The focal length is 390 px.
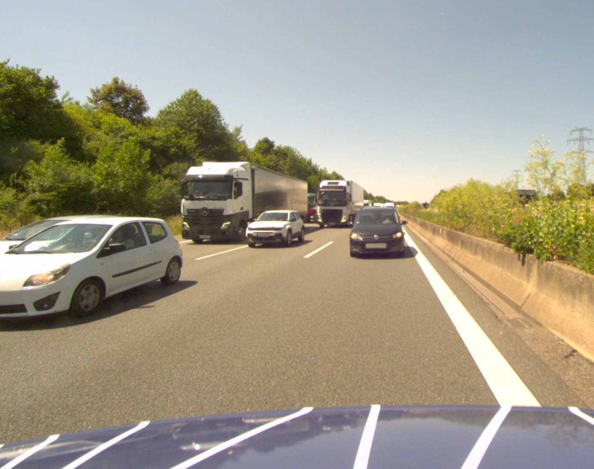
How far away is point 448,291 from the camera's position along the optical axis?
728 cm

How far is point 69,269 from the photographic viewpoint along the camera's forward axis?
6540 millimetres

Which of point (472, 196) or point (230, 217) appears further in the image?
point (230, 217)

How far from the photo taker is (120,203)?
29.0m

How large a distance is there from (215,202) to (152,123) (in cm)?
2977

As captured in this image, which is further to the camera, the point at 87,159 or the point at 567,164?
the point at 87,159

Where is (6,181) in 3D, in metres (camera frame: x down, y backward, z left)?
(-2.94, -24.43, 15.05)

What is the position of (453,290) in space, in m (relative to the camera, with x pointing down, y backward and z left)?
(1.12, -7.30, -3.16)

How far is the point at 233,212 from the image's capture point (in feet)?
61.2

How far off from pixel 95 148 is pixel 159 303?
28.0 meters

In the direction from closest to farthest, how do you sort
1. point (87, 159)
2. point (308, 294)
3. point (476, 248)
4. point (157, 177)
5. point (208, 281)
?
point (308, 294) < point (476, 248) < point (208, 281) < point (87, 159) < point (157, 177)

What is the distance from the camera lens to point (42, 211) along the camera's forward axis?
24.5 m

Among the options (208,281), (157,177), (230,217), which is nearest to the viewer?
(208,281)

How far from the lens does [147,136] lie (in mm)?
37408

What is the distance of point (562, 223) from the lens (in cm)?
434

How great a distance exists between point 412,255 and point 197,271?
6838 millimetres

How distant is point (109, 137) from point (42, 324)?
3048cm

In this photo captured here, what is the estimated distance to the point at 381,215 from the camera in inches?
523

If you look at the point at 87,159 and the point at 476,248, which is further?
the point at 87,159

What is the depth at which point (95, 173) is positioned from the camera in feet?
97.1

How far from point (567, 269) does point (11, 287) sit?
288 inches

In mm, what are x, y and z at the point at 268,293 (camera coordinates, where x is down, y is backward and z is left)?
(1174, -8198, 466)

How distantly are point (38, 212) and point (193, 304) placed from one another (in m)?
20.6
